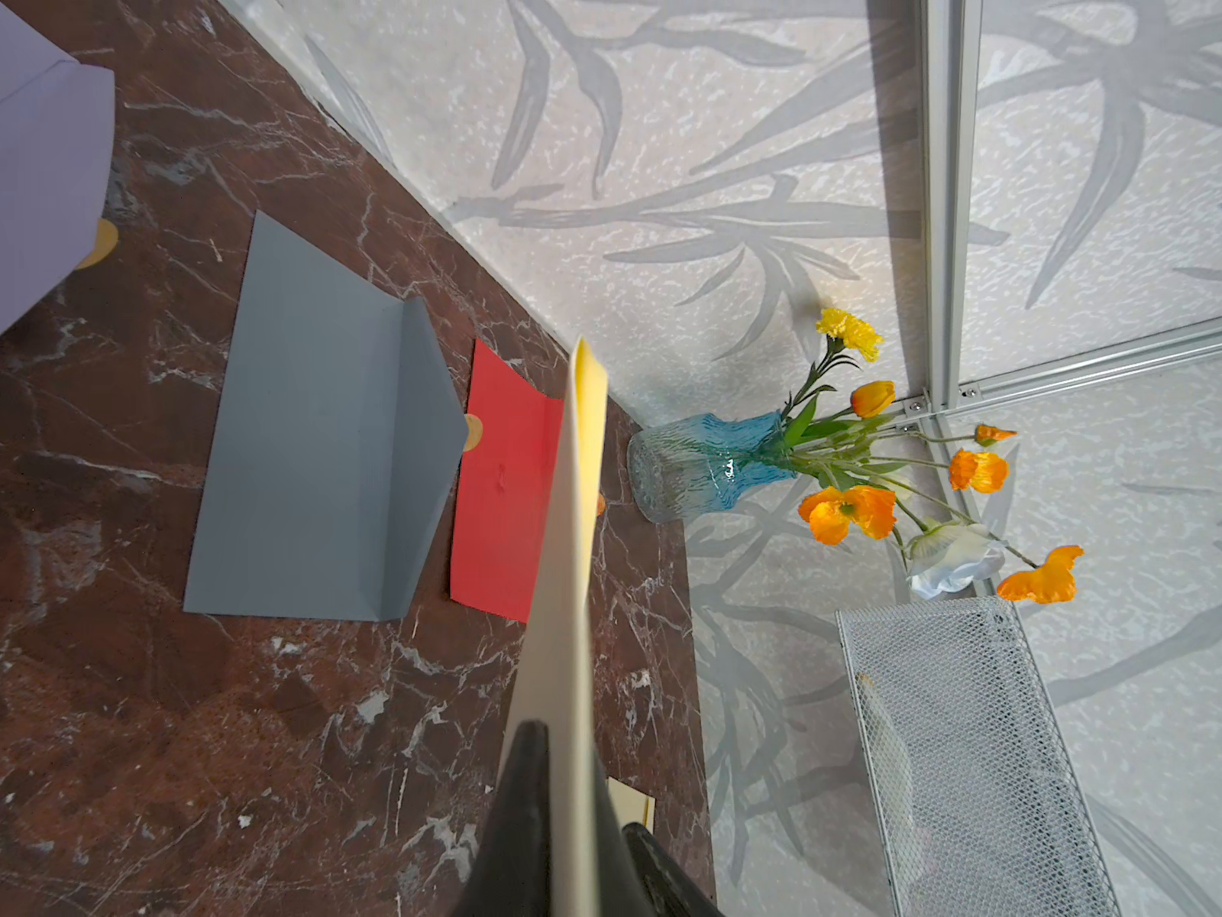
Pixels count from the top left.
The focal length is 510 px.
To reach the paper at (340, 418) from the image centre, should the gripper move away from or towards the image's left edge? Towards
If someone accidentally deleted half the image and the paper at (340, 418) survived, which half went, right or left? Right
